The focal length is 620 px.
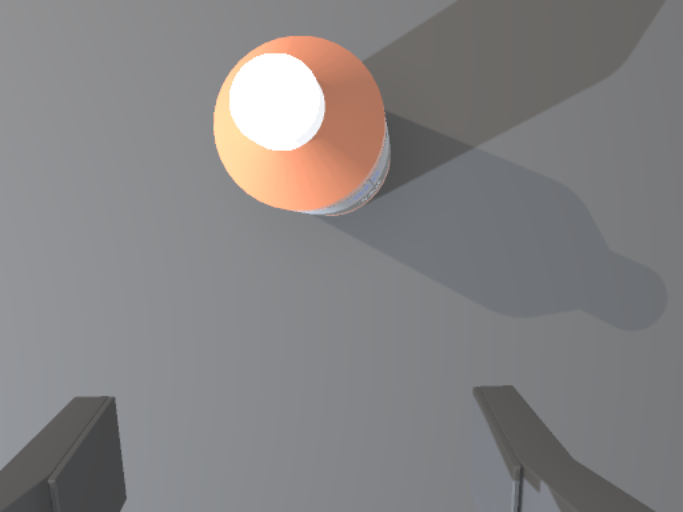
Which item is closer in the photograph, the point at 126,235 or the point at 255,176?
the point at 255,176

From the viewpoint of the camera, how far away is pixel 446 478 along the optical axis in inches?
13.93

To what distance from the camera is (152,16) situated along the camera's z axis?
14.14 inches

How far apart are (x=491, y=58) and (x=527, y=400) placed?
19.1 centimetres

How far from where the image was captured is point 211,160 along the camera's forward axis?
35.9 cm

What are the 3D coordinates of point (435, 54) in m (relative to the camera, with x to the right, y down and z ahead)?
(0.052, -0.112, 0.344)

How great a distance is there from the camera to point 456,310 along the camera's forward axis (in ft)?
1.146

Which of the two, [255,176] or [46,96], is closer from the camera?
[255,176]

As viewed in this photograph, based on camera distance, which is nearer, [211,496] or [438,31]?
[438,31]

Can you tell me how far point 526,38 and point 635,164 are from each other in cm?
9.1

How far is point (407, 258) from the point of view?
0.351 metres

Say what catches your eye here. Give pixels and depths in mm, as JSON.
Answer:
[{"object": "bottle", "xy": [294, 122], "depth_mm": 202}]

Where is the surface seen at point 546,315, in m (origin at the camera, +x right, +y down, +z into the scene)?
(0.113, 0.033, 0.344)

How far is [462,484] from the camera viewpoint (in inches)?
13.90

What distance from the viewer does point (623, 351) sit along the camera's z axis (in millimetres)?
341

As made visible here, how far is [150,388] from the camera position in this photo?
1.211 ft

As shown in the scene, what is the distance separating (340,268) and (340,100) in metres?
0.144

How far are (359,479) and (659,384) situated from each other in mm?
175
